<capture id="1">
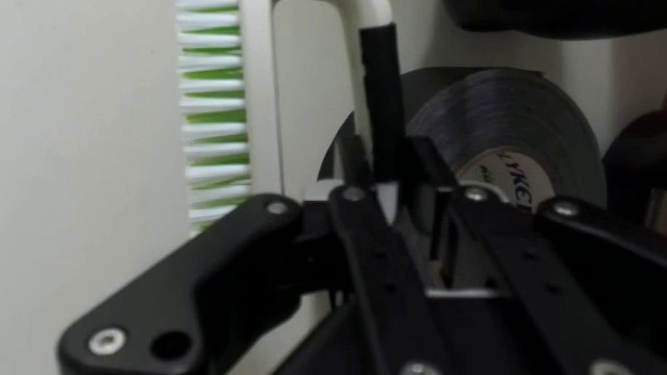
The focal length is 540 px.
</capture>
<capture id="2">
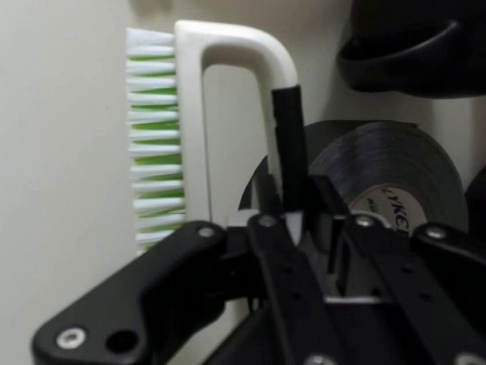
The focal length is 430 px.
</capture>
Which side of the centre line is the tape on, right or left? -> right
